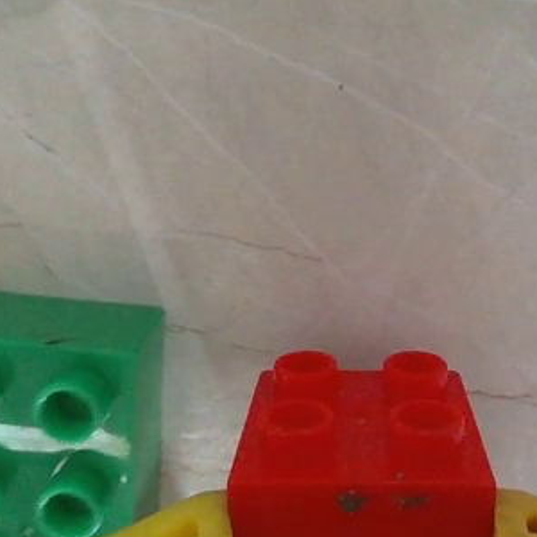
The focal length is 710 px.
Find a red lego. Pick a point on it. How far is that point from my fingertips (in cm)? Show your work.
Where the fingertips would meet: at (364, 536), depth: about 9.3 cm
Red lego: at (364, 487), depth: about 7.8 cm
Ahead = object depth - fingertip depth = 7.8 - 9.3 = -1.5 cm
Right of the fingertips: about 0.0 cm
Down from the fingertips: about -1.1 cm
Total distance = sqrt(ahead^2 + right^2 + down^2) = sqrt((-1.5)^2 + 0.0^2 + (-1.1)^2) = 1.9 cm
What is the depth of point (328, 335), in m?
0.119
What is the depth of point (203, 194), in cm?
11.1
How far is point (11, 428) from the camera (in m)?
0.098
